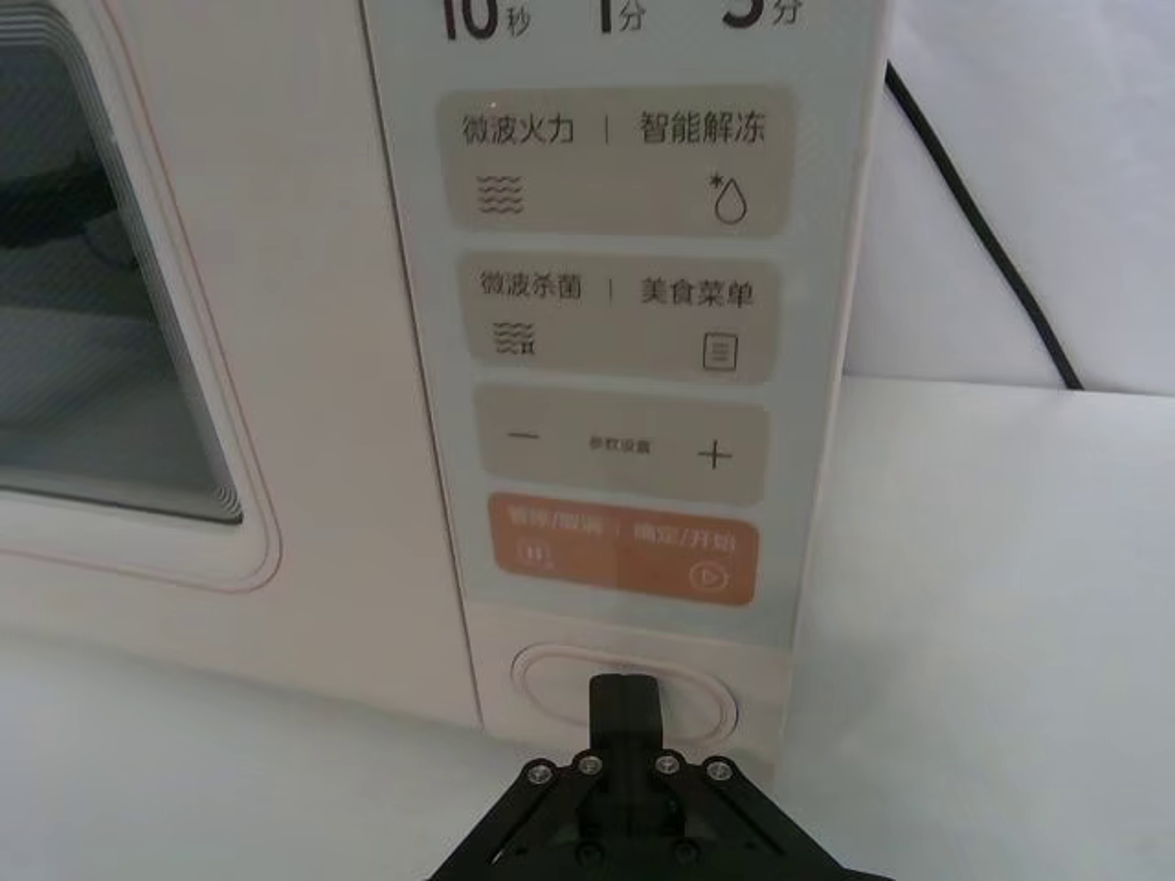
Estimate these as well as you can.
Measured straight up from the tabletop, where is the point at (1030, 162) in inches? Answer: Its height is 4.8 inches.
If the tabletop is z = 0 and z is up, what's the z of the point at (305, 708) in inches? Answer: It's 0.0 inches up.
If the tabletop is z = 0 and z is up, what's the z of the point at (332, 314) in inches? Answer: It's 5.6 inches up.
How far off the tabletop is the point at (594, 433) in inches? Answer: Its height is 4.8 inches.
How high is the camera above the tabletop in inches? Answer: The camera is at 7.6 inches.
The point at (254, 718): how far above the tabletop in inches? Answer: It's 0.0 inches up.
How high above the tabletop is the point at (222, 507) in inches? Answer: It's 3.3 inches up.
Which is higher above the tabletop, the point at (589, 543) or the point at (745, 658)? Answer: It's the point at (589, 543).
